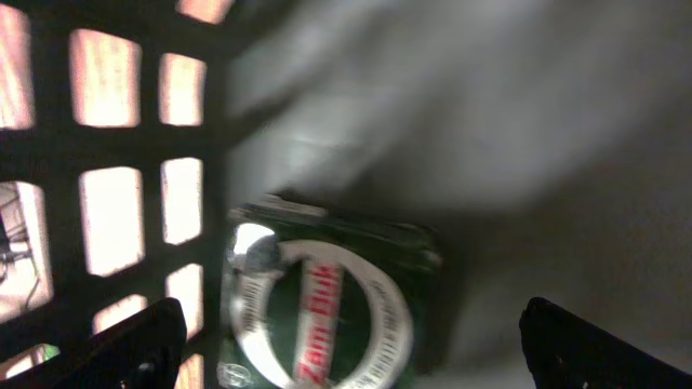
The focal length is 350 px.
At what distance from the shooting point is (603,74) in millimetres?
97

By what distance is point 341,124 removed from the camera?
0.397 feet

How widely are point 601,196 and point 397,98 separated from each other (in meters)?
0.070

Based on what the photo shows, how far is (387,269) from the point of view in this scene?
0.361 ft

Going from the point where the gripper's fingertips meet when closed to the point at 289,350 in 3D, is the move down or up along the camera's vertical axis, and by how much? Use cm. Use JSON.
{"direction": "down", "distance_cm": 2.0}

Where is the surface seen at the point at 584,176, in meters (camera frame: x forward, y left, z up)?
(0.107, -0.072, 0.006)

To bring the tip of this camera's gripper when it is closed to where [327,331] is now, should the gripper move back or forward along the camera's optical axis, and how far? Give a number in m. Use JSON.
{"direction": "forward", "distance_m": 0.022}

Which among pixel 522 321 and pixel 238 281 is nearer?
pixel 522 321

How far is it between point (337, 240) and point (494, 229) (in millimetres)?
52

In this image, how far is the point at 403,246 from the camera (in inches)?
4.29

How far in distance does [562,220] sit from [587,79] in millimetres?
43

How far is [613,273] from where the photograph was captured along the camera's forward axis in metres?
0.111

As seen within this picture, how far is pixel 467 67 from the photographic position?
0.347ft

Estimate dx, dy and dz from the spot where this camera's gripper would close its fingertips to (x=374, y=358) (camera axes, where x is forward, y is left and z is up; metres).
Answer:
(0.020, -0.010, -0.020)

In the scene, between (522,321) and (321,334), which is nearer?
(522,321)

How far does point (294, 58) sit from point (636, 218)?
0.120 meters

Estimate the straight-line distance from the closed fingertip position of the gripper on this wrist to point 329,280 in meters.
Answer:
0.021

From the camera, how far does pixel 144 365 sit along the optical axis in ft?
0.262

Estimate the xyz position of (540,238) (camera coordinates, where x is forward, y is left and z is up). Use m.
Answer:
(0.113, -0.062, -0.014)

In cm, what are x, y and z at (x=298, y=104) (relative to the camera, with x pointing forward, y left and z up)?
(12.3, 1.7, 3.2)

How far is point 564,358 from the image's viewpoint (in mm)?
78

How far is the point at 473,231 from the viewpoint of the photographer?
0.118 m

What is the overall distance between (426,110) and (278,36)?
0.057 metres
